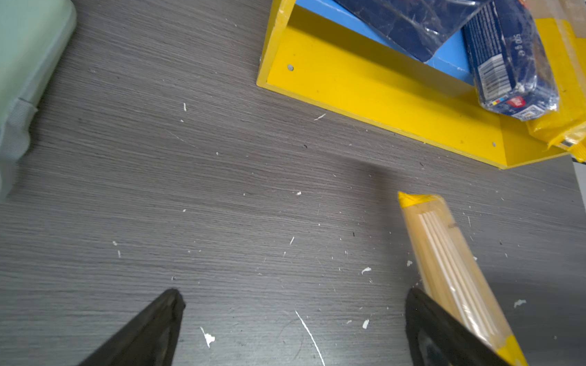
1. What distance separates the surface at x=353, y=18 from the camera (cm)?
Maybe 20.5 cm.
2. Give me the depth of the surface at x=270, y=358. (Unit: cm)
Estimated at 26.2 cm.
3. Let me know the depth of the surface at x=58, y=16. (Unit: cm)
22.3 cm.
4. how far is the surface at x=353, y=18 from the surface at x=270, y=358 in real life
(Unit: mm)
I get 335 mm.
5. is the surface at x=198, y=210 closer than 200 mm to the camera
No.
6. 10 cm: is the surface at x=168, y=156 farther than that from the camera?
Yes.
